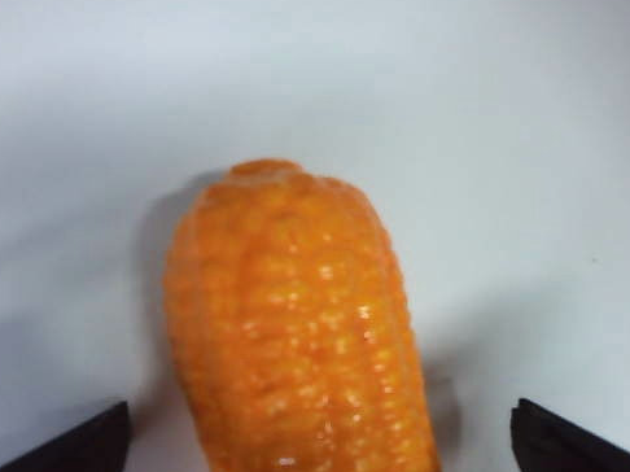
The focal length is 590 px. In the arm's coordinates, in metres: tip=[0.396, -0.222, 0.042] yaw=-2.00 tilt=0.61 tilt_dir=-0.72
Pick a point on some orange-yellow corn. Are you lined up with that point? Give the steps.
Orange-yellow corn: at (313, 420)
Spot straight below the gripper: (321, 421)
Error right in the image ≈ -0.007 m
Error up in the image ≈ -0.001 m
Image right, in the arm's axes = (cos(yaw), sin(yaw)) = (cos(-2.00), sin(-2.00)) = (-0.416, -0.909)
Image up, in the arm's axes = (-sin(yaw), cos(yaw)) = (0.909, -0.416)
Move = error right × image right + error up × image up = -0.007 × (-0.416, -0.909) + (-0.001) × (0.909, -0.416) = (0.002, 0.007) m
Target = tip + move = (0.396, -0.222) + (0.002, 0.007) = (0.398, -0.215) m
Length of the move = √(0.002² + 0.007²) = 0.007 m
Lined up (within 0.02 m)? 0.007 < 0.02, so yes
